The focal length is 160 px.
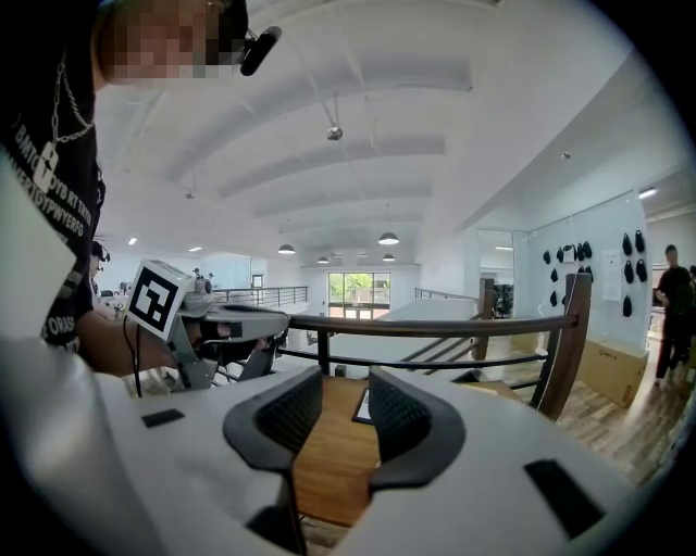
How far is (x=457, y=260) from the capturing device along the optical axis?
3.020m

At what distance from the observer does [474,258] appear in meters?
2.690

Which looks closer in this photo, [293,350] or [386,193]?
[293,350]

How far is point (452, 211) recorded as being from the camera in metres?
2.487

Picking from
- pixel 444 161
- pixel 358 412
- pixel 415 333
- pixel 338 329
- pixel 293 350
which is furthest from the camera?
pixel 444 161

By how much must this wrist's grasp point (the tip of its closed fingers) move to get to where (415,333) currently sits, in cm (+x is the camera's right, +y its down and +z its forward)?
(32.8, 18.5, 61.8)

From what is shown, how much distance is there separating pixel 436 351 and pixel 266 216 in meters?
5.682

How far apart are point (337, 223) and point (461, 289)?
167.63 inches

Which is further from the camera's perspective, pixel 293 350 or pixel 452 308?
pixel 452 308

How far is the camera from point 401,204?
430.1 centimetres

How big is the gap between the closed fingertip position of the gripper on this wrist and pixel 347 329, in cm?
72.3

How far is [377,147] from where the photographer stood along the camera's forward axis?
249.6 cm

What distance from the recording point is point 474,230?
2.689m

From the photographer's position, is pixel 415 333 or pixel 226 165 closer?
pixel 415 333

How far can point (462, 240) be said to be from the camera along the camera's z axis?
2.754 metres

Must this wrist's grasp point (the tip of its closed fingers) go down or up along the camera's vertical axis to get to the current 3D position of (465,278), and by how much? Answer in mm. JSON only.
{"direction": "up", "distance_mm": 149}

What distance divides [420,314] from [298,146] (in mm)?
3477

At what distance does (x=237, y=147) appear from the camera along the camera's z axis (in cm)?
213.4

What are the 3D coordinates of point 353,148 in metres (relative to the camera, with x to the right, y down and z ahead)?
(0.116, -2.528, 2.553)

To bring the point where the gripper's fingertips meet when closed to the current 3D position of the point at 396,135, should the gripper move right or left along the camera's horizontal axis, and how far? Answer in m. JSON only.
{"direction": "right", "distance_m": 0.843}

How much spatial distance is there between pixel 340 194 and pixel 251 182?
225.8 cm

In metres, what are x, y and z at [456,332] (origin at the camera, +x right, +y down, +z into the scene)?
(0.510, 0.232, 0.676)

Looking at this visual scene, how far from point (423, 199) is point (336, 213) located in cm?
259.0

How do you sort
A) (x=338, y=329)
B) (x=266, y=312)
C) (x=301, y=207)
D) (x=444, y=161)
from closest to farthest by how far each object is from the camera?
1. (x=266, y=312)
2. (x=338, y=329)
3. (x=444, y=161)
4. (x=301, y=207)

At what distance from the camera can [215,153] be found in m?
2.121

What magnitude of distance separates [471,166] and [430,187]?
2127 mm

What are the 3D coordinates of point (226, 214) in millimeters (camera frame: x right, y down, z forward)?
(-3786, -2169, 4242)
